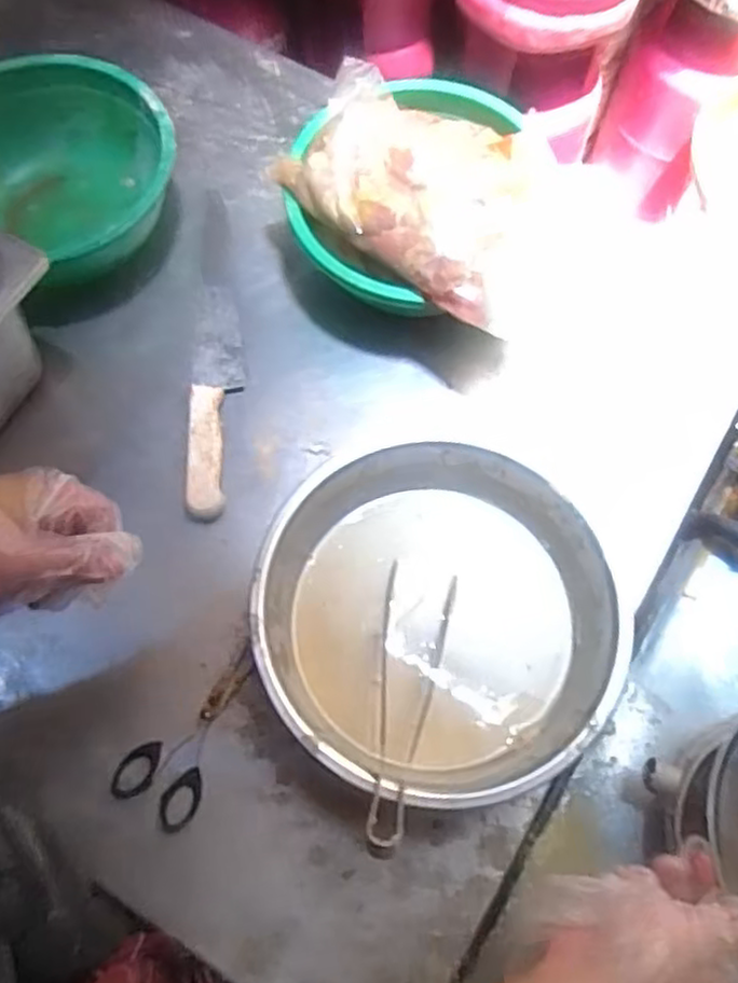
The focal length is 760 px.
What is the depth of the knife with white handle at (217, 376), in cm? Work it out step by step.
Edges: (221, 197), (200, 522)
Actual size ≈ 31.9 cm
Size in the image = √((221 - 200)² + (522 - 197)²) = 326 px
Distance from the camera = focal length × actual size / size in the image = 760 × 31.9 / 326 = 74.4 cm
